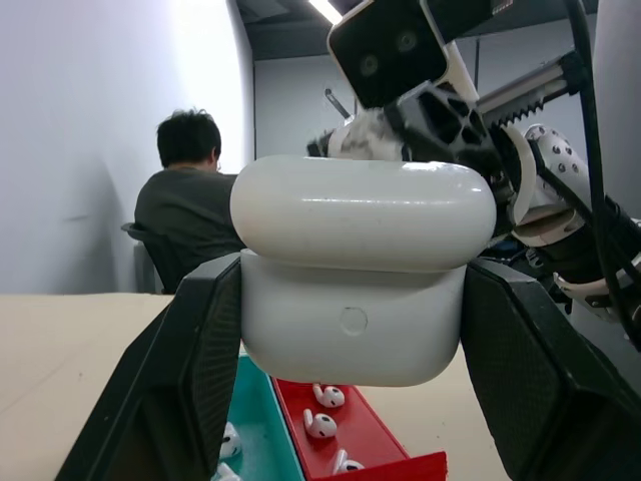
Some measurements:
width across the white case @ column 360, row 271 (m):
0.051
